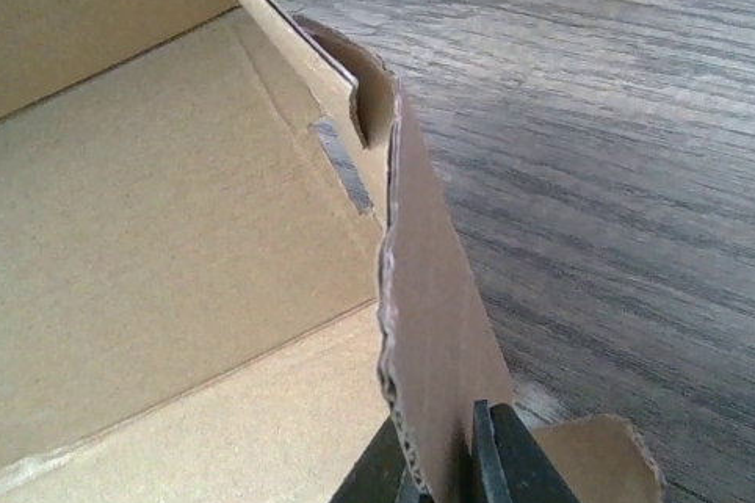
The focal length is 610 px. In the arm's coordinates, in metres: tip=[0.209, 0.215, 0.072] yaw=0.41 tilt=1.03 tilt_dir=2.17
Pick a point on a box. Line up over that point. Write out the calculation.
Box: at (188, 329)
Where the gripper would land: (452, 441)
Error right in the picture ≈ -0.087 m
Error up in the picture ≈ 0.042 m
Picture right, in the arm's axes = (cos(yaw), sin(yaw)) = (cos(0.41), sin(0.41)) = (0.917, 0.399)
Picture up, in the arm's axes = (-sin(yaw), cos(yaw)) = (-0.399, 0.917)
Move = error right · picture right + error up · picture up = -0.087 · (0.917, 0.399) + 0.042 · (-0.399, 0.917) = (-0.097, 0.004) m
Target = tip + move = (0.209, 0.215) + (-0.097, 0.004) = (0.112, 0.219) m
Distance to move = √((-0.097)² + 0.004²) = 0.097 m
Lined up before moving (within 0.02 m)? 0.097 ≥ 0.02, so no
